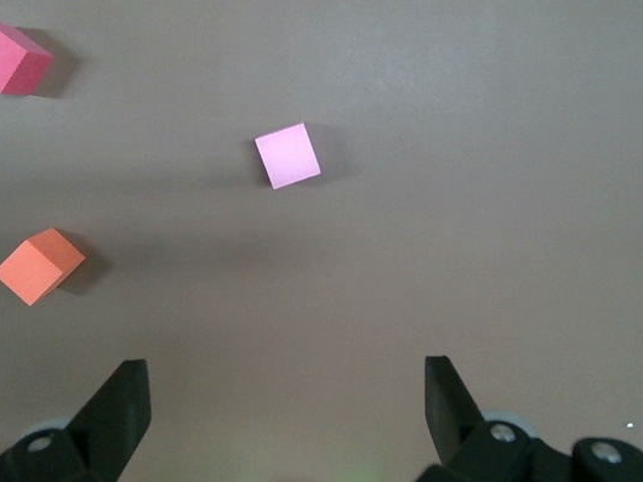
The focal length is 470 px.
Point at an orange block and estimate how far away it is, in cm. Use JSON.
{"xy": [39, 265], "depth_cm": 56.6}
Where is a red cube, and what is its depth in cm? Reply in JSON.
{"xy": [5, 56], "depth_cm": 50.9}
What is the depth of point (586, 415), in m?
0.674
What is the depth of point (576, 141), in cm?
60.2
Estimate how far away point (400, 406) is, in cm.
66.9
